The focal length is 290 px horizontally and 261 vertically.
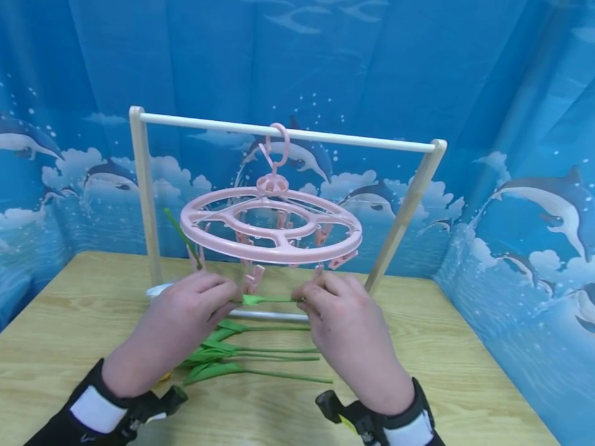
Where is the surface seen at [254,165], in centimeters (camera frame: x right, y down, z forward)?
(-9.2, -13.7, 62.9)

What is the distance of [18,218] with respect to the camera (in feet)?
1.733

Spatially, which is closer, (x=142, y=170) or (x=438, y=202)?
(x=142, y=170)

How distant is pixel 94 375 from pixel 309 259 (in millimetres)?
282

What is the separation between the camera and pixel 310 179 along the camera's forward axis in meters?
0.653

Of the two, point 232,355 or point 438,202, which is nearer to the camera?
point 232,355

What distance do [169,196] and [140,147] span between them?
0.275 m

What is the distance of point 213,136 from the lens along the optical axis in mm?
573

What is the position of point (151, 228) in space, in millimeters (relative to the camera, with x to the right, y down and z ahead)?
(-249, 11, 477)

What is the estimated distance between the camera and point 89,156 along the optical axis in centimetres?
57.0

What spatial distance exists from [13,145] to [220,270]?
1.698 feet

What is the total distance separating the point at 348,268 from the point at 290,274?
166mm

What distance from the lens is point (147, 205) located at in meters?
0.449

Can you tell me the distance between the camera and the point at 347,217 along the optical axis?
50.7 centimetres

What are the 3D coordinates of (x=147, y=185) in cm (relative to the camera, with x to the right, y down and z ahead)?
(-23.4, -6.5, 43.4)

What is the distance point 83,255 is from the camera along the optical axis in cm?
71.4

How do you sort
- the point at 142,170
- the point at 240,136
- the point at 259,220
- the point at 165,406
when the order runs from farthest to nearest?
the point at 259,220, the point at 240,136, the point at 142,170, the point at 165,406

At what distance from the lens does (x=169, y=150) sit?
0.593 metres

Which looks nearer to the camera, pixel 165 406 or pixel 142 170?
pixel 165 406

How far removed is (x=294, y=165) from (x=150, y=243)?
33.3cm

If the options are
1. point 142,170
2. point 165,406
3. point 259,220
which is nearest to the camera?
point 165,406

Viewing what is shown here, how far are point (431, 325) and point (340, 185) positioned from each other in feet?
1.412

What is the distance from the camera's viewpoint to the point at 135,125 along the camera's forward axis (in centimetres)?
38.2
